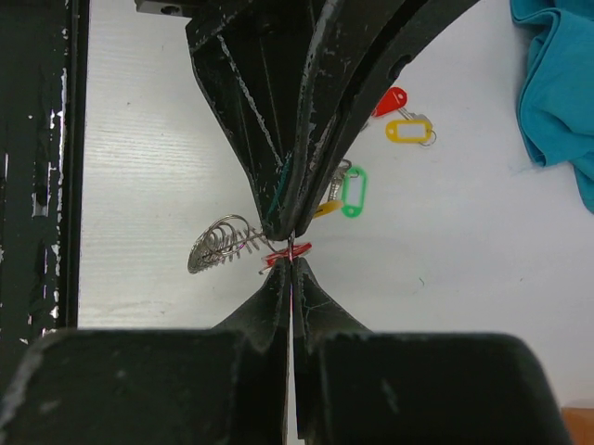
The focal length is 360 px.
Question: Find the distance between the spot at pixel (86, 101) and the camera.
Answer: 11.7 inches.

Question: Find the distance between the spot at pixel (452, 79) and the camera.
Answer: 14.9 inches.

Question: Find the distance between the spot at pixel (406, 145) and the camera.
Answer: 14.2 inches.

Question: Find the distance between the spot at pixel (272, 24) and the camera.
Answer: 4.3 inches.

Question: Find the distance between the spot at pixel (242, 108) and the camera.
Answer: 5.4 inches.

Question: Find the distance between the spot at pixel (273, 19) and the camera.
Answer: 4.2 inches.

